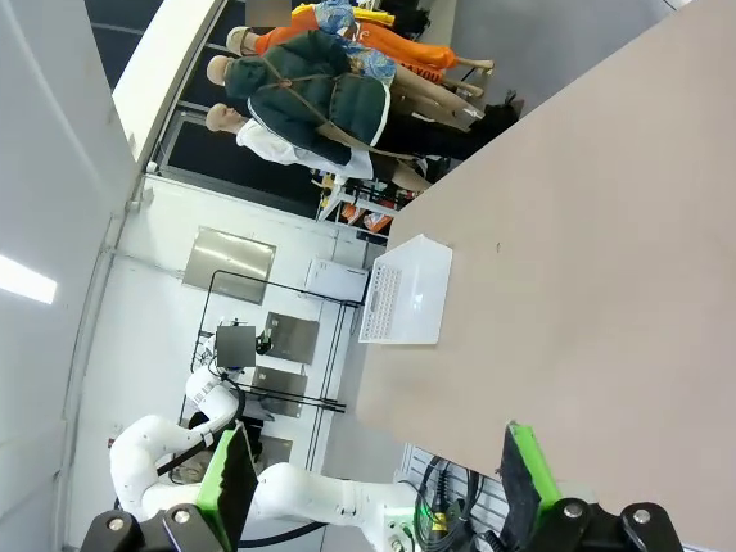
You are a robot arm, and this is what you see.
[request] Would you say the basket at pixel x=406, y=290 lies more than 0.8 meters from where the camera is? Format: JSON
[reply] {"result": true}
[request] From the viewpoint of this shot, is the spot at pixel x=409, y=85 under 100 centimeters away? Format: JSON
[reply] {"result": false}
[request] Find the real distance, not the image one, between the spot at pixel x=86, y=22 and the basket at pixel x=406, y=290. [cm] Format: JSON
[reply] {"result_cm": 236.3}
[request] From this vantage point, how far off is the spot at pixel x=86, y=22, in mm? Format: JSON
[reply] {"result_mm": 1974}
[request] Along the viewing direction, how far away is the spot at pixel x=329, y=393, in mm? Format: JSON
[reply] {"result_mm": 4263}
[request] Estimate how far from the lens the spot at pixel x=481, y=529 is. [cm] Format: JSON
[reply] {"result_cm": 77.7}
